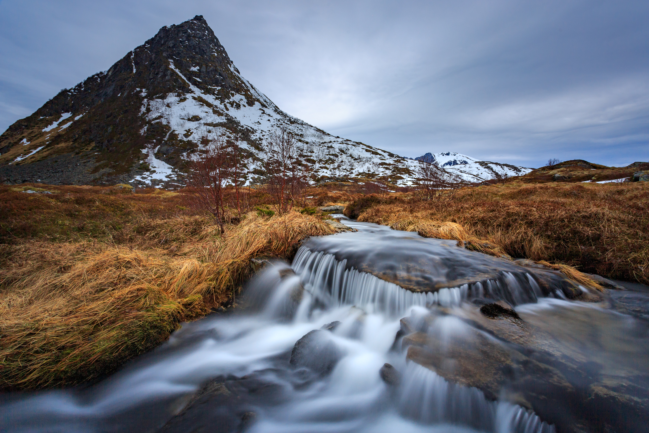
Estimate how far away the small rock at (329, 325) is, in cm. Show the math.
Edge pixels: (320, 329), (340, 321)
Physical size ≈ 33.9 cm
Apparent size = sqrt((340 - 320)^2 + (329 - 321)^2) = 22 px
Focal length ≈ 230 px
Distance from the camera = focal length * physical size / apparent size = 230 * 33.9 / 22 = 354.4 cm
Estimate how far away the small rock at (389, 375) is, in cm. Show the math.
Edge pixels: (381, 367), (398, 383)
Physical size ≈ 28.7 cm
Apparent size = sqrt((398 - 381)^2 + (383 - 367)^2) = 23 px
Distance from the camera = focal length * physical size / apparent size = 230 * 28.7 / 23 = 287.0 cm
